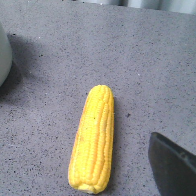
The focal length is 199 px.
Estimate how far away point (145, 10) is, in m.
0.530
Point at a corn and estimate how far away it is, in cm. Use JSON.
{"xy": [96, 135], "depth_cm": 25.1}
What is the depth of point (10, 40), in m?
0.478
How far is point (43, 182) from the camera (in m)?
0.264
